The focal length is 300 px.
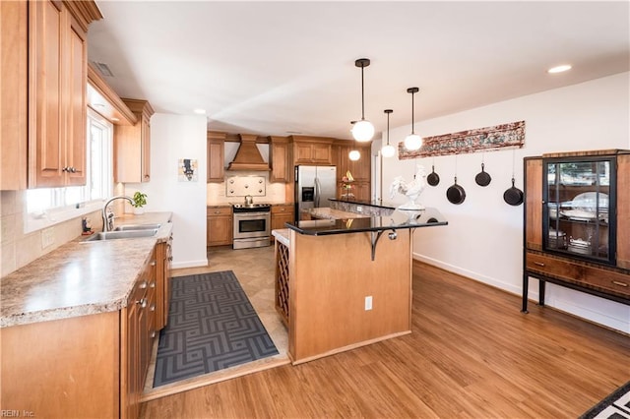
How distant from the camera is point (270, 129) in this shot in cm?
579

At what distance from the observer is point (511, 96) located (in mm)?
3660

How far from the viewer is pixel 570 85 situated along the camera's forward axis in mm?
3199

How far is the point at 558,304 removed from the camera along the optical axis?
3.31m

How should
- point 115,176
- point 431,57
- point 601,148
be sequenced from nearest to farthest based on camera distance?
point 431,57 → point 601,148 → point 115,176

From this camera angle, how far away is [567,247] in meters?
2.89

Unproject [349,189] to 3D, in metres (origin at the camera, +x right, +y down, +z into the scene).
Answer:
(0.88, -0.51, 7.50)

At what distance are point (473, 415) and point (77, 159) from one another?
2778 millimetres

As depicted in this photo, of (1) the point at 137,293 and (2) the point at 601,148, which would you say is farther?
(2) the point at 601,148

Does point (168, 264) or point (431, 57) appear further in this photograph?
point (168, 264)

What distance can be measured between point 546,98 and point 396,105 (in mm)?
1688

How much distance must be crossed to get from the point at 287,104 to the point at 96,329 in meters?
3.33

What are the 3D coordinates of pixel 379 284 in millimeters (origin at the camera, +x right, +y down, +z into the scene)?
(572, 669, 2637)

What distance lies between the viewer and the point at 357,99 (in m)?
3.73

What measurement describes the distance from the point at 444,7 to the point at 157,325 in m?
3.24

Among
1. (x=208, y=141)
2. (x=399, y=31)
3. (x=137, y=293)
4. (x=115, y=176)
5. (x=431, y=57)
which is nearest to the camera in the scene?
(x=137, y=293)

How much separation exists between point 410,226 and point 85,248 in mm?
2497

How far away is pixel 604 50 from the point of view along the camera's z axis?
238cm

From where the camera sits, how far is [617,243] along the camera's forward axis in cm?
252

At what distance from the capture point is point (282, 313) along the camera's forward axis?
9.66ft

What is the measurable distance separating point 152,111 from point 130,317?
3.68m

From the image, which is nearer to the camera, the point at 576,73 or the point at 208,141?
the point at 576,73

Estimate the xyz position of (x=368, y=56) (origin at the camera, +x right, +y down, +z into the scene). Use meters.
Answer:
(0.44, -1.27, 2.46)
